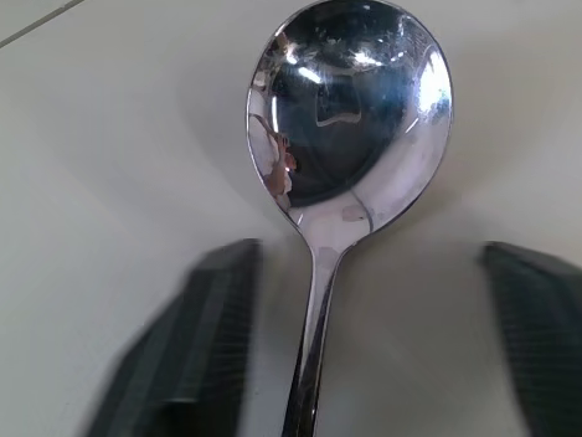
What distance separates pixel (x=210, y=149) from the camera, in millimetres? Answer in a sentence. Looking through the camera, pixel (x=210, y=149) is about 117 millimetres away.
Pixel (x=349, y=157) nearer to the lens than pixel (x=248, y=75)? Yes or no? Yes
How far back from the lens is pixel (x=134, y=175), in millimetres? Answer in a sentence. Seen from the camera, pixel (x=134, y=175) lies at a depth of 114 millimetres.
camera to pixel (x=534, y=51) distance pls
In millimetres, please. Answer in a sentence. From where the picture was taken, pixel (x=534, y=51) is about 120 millimetres away.
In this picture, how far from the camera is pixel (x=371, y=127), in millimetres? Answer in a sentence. The camera's distance to pixel (x=371, y=127) comes out to 102 millimetres.
